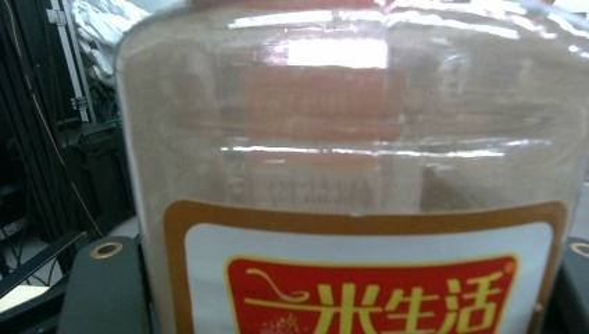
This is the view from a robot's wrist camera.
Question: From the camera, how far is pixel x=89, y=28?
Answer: 2.03 m

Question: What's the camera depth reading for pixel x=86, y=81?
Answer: 1.96 m

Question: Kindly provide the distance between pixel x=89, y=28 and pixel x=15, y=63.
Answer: 1.44 m

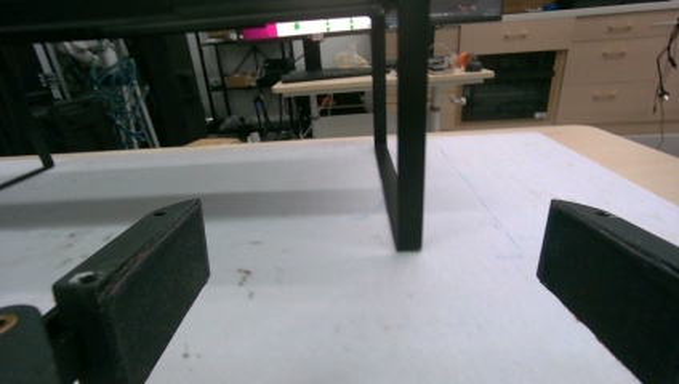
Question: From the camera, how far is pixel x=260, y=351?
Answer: 0.15 m

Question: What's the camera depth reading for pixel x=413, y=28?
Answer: 0.16 m

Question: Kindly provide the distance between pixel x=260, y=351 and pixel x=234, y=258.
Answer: 0.08 m

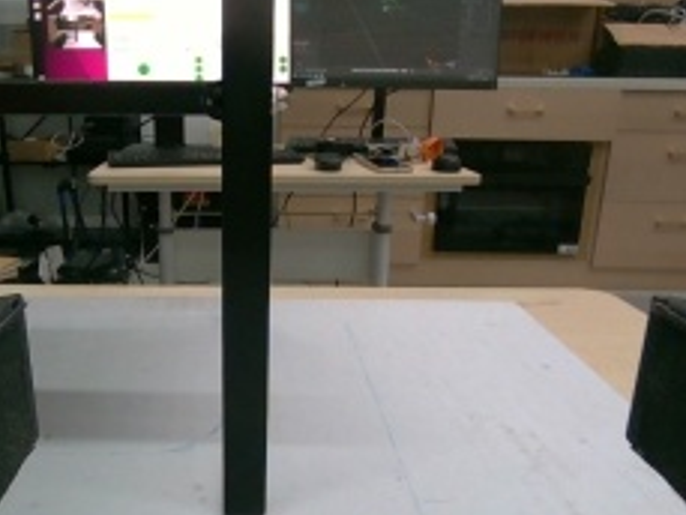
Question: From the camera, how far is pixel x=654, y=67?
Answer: 2.53 m

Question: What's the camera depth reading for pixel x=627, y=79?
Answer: 2.52 m

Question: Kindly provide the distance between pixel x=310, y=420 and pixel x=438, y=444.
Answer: 0.06 m

